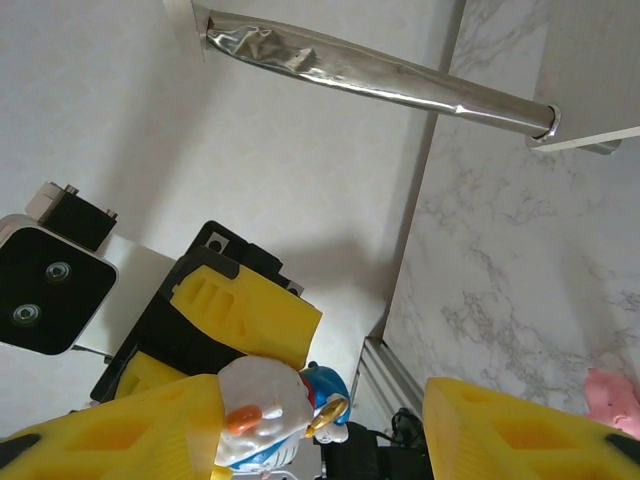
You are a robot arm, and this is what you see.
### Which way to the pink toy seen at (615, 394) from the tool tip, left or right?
Right

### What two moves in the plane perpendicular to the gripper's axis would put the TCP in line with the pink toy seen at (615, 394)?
0.203 meters right, then 0.136 meters down

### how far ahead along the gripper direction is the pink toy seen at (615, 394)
Approx. 0.134 meters

